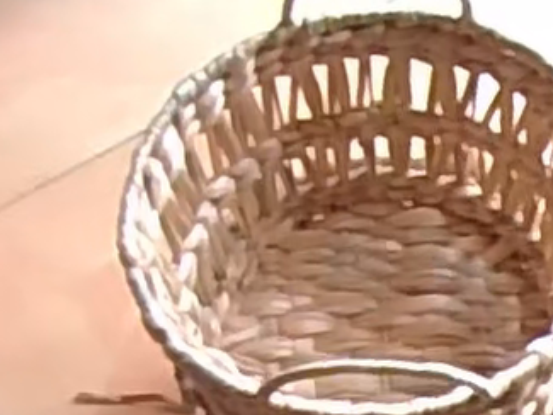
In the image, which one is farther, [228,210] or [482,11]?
[482,11]

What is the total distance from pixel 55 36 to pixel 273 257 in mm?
479

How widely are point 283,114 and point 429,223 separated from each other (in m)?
0.128

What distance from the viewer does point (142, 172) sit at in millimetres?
643

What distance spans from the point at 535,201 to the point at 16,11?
0.631 meters

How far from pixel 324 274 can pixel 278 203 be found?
56mm

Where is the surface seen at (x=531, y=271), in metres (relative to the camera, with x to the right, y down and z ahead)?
(0.166, 0.041, 0.743)

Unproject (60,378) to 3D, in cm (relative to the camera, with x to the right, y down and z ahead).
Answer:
(-17.3, 13.8, 94.2)

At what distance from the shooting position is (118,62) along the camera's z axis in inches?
46.46

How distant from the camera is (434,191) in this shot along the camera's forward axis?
2.572ft

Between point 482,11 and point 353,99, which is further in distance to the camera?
point 482,11

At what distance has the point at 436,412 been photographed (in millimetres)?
539

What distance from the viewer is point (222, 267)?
2.441ft

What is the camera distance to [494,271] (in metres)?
0.752

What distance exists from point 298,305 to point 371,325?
0.169ft

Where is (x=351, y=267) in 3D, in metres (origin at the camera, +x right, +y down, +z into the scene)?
(0.050, 0.040, 0.764)

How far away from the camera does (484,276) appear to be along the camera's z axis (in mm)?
752

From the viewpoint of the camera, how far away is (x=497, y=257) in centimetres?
75.6

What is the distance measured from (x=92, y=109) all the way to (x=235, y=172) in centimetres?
47.7

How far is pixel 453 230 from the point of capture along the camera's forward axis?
0.768m
